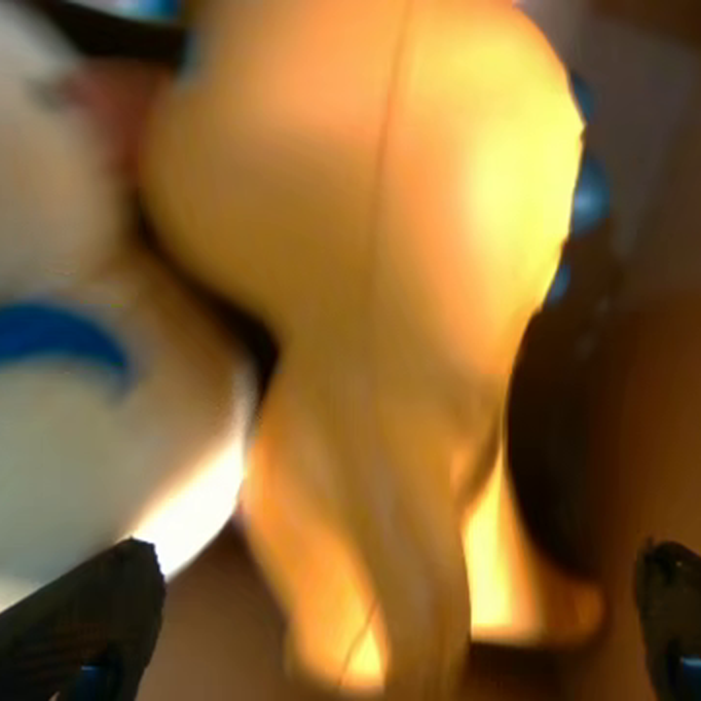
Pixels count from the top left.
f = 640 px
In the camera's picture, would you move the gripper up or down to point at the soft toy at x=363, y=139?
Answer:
Up.
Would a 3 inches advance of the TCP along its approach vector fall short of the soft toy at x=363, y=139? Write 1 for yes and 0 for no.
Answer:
0
